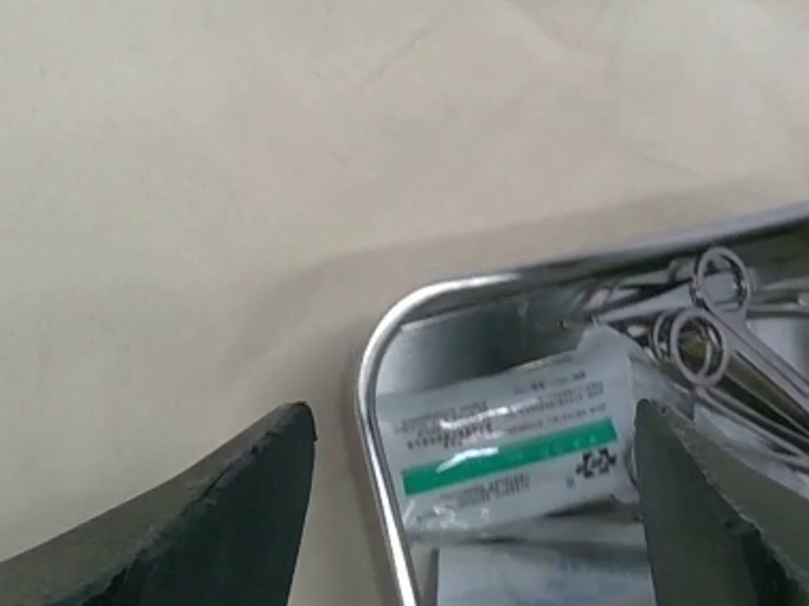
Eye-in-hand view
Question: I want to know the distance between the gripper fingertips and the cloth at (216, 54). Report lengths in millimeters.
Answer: I'd put it at 155 mm.

